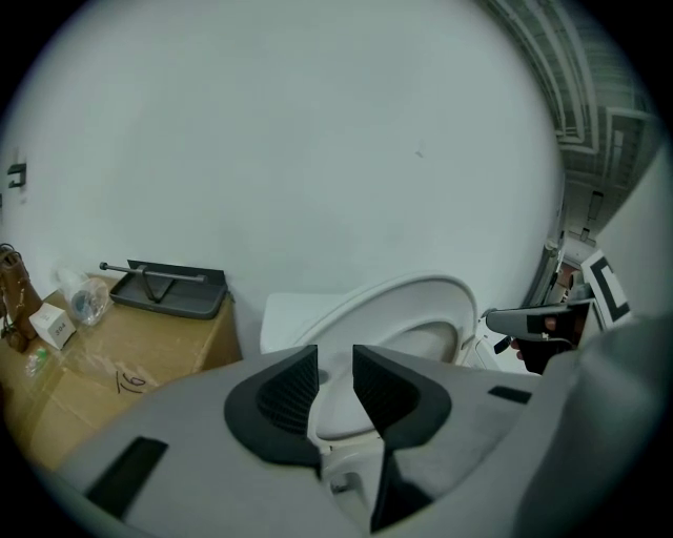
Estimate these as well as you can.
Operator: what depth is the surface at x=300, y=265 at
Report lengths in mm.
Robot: 336 mm
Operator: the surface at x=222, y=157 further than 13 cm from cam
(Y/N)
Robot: Y
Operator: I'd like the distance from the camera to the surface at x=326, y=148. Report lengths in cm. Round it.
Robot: 26 cm
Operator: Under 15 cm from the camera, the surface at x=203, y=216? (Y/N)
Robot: N
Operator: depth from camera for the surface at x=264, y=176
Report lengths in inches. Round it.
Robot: 10 in
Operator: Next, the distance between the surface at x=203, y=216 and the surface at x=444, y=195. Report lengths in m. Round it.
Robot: 0.57 m
